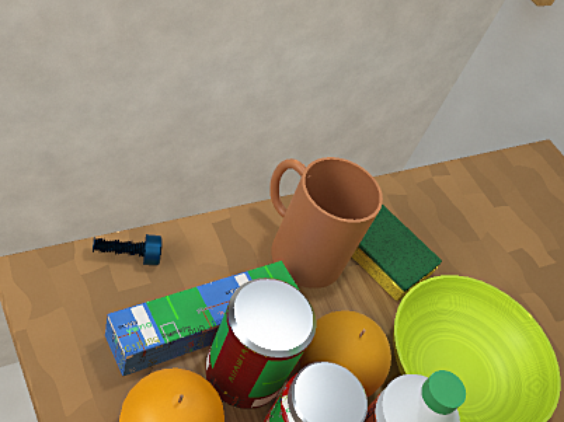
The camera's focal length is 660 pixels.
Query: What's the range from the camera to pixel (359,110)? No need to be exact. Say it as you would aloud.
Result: One thousand eighty-three millimetres
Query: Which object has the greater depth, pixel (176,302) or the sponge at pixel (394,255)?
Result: The sponge at pixel (394,255)
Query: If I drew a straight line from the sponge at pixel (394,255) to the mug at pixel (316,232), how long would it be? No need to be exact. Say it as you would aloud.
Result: One hundred thirty millimetres
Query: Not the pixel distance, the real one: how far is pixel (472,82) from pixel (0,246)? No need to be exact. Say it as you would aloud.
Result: One thousand seven hundred eleven millimetres
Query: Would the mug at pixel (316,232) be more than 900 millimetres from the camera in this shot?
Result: No
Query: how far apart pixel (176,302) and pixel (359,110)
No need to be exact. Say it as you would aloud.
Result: Five hundred eighty-nine millimetres
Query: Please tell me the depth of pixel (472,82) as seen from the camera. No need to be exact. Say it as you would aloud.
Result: Two thousand two hundred twenty-three millimetres
